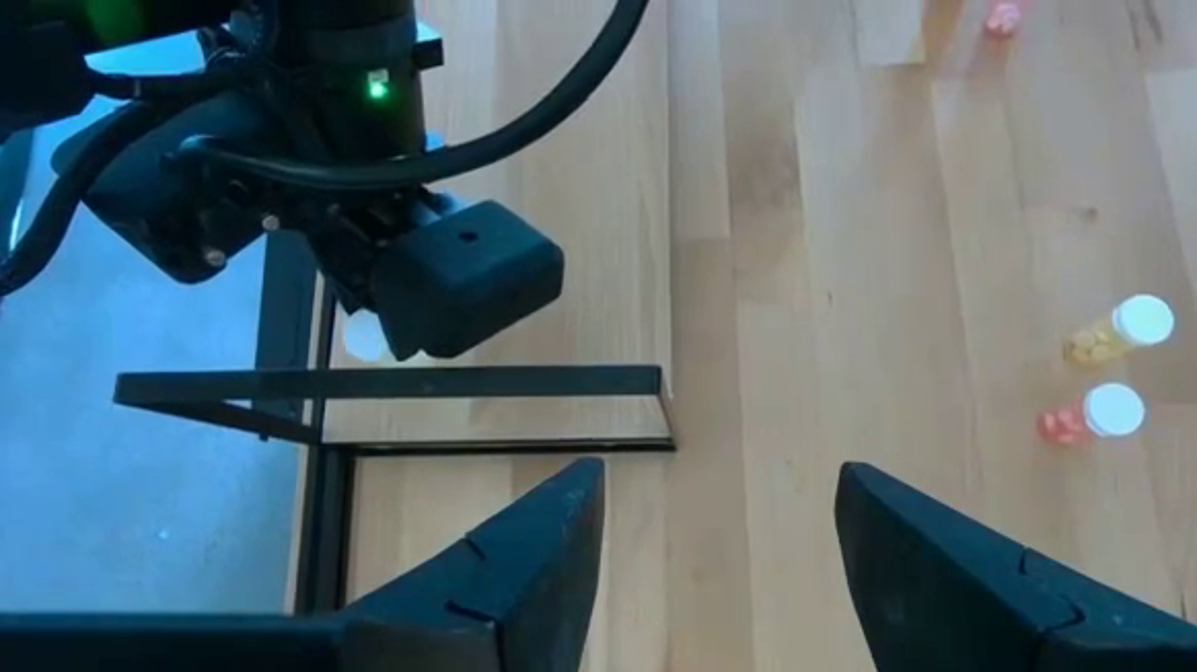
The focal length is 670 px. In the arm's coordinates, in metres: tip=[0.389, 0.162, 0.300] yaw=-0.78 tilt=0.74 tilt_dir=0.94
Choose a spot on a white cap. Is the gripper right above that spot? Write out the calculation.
White cap: pixel (1113, 403)
Where the gripper would land: (755, 596)
Error right in the picture ≈ 0.191 m
Error up in the picture ≈ 0.089 m
Picture right, in the arm's axes = (cos(yaw), sin(yaw)) = (cos(-0.78), sin(-0.78)) = (0.711, -0.703)
Picture up, in the arm's axes = (-sin(yaw), cos(yaw)) = (0.703, 0.711)
Move = error right * picture right + error up * picture up = 0.191 * (0.711, -0.703) + 0.089 * (0.703, 0.711) = (0.198, -0.071) m
Target = tip + move = (0.389, 0.162) + (0.198, -0.071) = (0.587, 0.091) m
Distance to move = sqrt(0.198^2 + (-0.071)^2) = 0.210 m
Lined up (within 0.02 m)? 0.210 >= 0.02, so no
